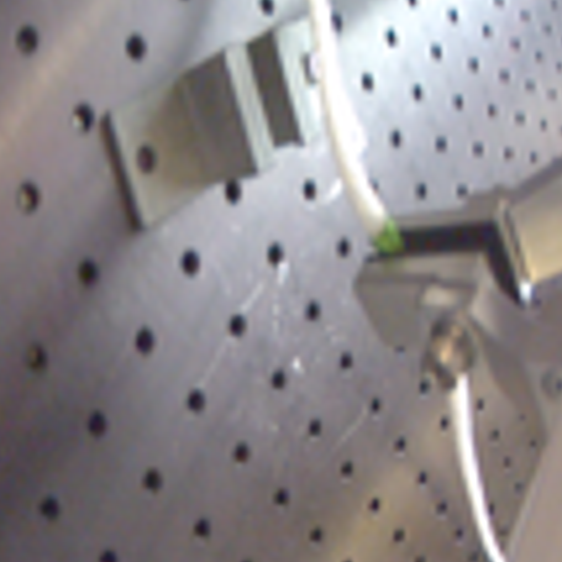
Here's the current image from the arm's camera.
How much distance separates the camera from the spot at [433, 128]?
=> 0.256 m
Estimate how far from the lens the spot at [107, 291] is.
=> 0.161 m
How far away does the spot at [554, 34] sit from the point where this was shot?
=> 0.344 m
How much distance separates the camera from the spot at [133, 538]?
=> 0.168 m
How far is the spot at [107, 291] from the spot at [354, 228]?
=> 0.105 m
